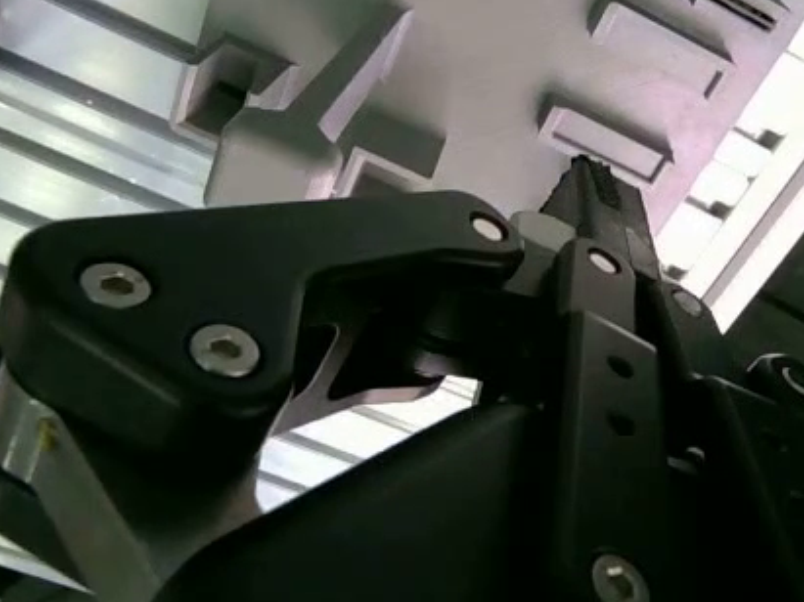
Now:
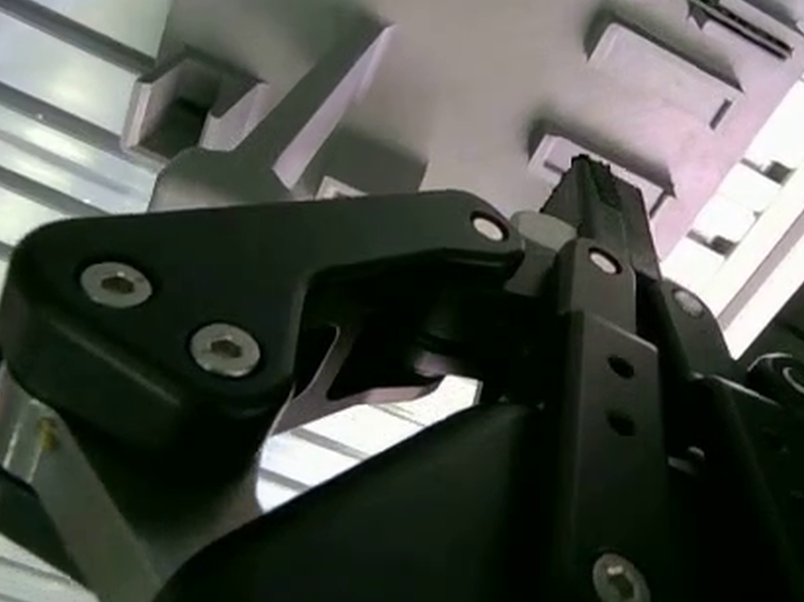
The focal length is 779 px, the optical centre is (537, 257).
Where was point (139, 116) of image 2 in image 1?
[186, 95]
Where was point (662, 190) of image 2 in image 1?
[661, 156]
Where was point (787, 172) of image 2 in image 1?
[777, 139]
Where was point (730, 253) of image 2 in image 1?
[726, 217]
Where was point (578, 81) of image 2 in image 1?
[581, 56]
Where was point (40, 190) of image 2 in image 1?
[85, 169]
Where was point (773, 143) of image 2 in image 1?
[763, 111]
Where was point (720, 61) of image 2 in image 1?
[712, 35]
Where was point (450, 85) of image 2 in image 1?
[466, 63]
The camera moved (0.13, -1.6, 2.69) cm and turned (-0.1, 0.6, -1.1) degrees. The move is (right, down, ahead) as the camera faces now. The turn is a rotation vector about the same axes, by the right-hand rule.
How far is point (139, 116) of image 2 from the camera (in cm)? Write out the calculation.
Same point in image 1: (186, 95)
Lens distortion: small
With the camera's turn undone = (186, 95) rotated by (0.1, -0.6, 1.1) degrees = (179, 86)
Disparity in x = 179 - 139 = 40 px
Pixels from centre = 179 - 537 = -358 px
Depth = (focal length * move right - pixels from centre * move ahead) / disparity = (779 * 0.13 - (-358) * 2.69) / 40 = (101.27 - (-963.02)) / 40 = 1064.29 / 40 = 26.6 cm
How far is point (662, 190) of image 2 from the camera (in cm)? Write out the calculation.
Same point in image 1: (661, 156)
Lens distortion: small
With the camera's turn undone = (661, 156) rotated by (0.1, -0.6, 1.1) degrees = (655, 157)
Disparity in y = 157 - 190 = -33 px
Pixels from centre = 157 - 257 = -100 px
Depth = (focal length * move down - pixels from centre * move ahead) / disparity = (779 * (-1.6) - (-100) * 2.69) / (-33) = (-1246.4 - (-269)) / (-33) = -977.4 / (-33) = 29.6 cm
